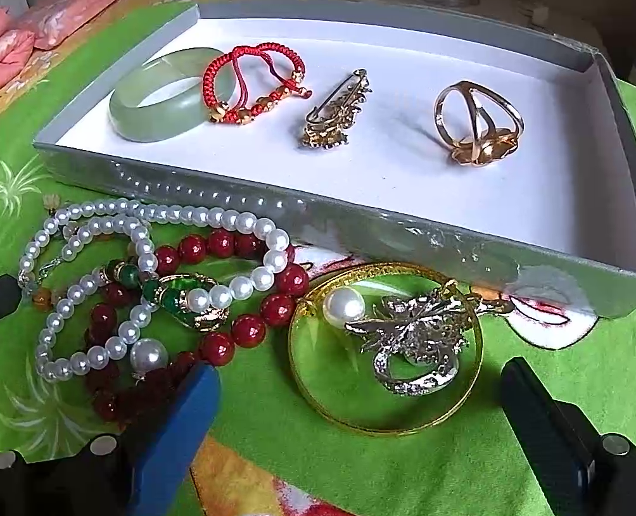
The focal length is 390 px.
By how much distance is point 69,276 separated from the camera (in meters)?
0.151

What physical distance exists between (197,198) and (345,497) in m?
0.118

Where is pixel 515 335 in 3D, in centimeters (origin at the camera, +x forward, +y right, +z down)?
(11.8, 6.6, 2.6)

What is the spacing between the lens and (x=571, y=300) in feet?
0.373

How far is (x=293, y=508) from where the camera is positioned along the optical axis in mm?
97

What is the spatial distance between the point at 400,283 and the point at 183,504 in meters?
0.105

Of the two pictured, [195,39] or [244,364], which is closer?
[244,364]

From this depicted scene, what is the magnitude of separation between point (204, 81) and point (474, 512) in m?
0.213

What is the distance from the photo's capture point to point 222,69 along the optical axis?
0.190 metres

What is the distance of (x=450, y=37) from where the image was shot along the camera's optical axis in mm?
207

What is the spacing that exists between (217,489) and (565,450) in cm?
9.6

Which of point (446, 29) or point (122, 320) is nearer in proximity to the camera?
point (122, 320)

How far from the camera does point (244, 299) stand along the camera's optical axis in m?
0.128

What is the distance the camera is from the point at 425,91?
0.195m

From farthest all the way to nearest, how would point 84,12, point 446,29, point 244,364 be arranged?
point 84,12 → point 446,29 → point 244,364

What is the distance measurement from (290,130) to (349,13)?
11.0 centimetres

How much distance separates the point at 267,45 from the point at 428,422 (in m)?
0.208

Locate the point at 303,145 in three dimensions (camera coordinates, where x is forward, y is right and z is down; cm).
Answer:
(17.6, -0.8, -5.2)

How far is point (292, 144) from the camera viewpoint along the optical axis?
0.583ft

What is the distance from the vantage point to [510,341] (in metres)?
0.118

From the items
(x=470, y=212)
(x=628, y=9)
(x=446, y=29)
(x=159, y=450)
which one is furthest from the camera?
(x=628, y=9)

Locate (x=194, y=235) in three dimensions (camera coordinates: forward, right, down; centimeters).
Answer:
(15.3, -5.0, -0.9)
